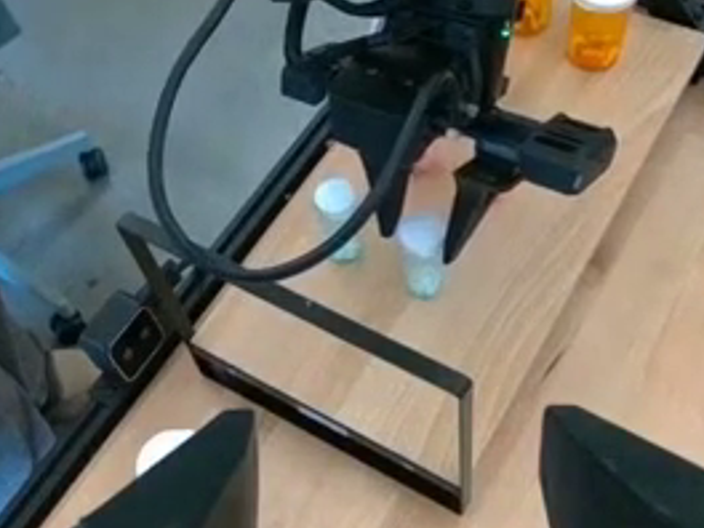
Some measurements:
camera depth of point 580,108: 630 mm
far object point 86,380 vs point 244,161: point 244,161
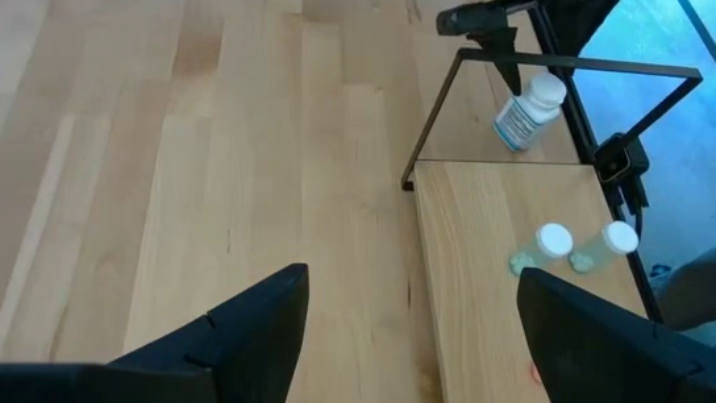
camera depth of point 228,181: 424 mm
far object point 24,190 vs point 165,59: point 165,59
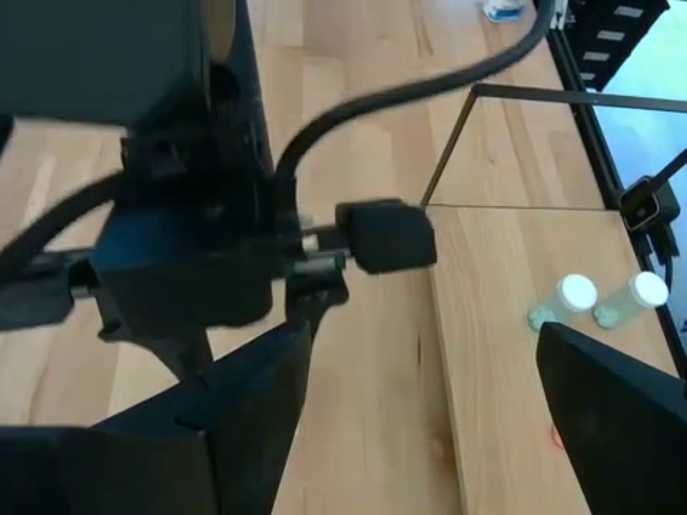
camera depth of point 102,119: 111 mm
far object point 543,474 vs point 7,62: point 543,474
